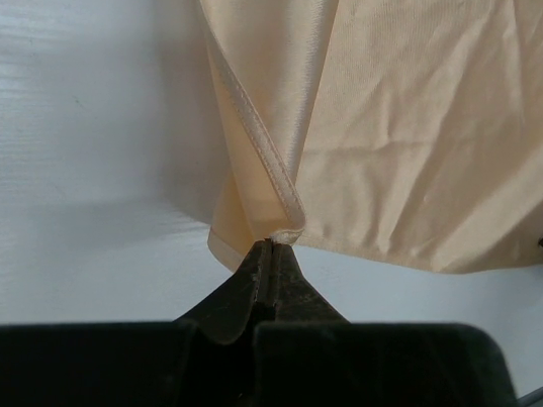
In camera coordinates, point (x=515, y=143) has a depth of 13 inches.
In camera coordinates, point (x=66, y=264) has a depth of 8 inches.
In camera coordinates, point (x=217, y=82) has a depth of 8 inches.
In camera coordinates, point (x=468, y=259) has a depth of 13 inches.
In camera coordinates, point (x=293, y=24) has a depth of 8 inches.
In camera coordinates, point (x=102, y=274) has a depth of 8 inches.
